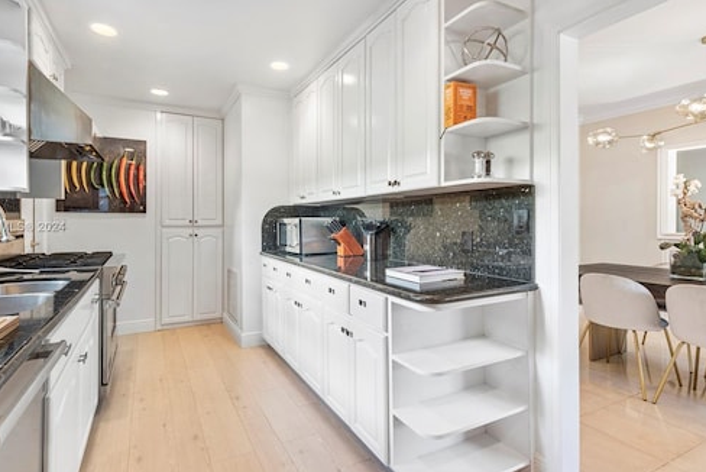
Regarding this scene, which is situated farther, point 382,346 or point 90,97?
point 90,97

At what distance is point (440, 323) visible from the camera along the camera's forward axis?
73.2 inches

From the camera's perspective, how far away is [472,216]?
2167 mm

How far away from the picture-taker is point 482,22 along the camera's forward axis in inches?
71.7

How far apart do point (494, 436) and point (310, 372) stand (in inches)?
45.2

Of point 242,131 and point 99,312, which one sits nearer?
point 99,312

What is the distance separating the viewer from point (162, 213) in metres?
3.99

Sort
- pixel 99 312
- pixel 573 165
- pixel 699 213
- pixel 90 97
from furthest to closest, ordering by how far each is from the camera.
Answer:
1. pixel 90 97
2. pixel 699 213
3. pixel 99 312
4. pixel 573 165

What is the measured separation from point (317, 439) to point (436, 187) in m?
1.51

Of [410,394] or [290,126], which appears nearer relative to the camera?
[410,394]

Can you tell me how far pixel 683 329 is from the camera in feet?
7.86

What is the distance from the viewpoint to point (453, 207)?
232 centimetres

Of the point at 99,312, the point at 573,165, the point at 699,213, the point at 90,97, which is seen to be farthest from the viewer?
the point at 90,97

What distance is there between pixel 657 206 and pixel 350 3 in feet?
13.6

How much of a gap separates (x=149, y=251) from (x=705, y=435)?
14.9 ft

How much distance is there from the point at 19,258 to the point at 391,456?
267 cm

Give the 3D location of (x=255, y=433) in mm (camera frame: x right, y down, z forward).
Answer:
(-556, 1115, 2152)

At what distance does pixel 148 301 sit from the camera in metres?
3.96

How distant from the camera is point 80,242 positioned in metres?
3.70

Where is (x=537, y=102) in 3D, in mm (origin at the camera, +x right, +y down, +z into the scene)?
(835, -610, 1734)

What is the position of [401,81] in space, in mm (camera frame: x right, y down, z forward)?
(273, -880, 2150)

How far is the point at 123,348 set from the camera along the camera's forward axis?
3.50 meters

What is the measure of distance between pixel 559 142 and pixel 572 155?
0.31 ft
